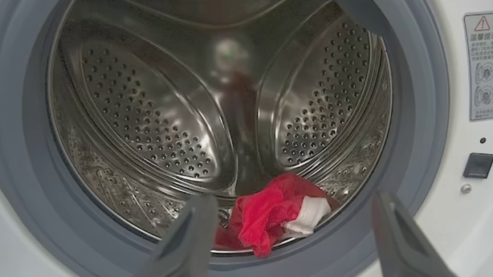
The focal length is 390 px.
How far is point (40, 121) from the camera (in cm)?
30.0
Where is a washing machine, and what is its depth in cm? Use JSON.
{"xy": [122, 35], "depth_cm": 59.5}
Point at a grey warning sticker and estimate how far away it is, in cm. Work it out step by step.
Position in the image: (479, 22)
Edges: (481, 13), (488, 118)
Size in pixels = √((488 − 481)² + (118 − 13)²) = 105 px
Physical size ≈ 8.2 cm
Depth = focal length × physical size / size in pixels = 390 × 8.2 / 105 = 30.5 cm
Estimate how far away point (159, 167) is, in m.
0.69
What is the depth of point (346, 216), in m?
0.40
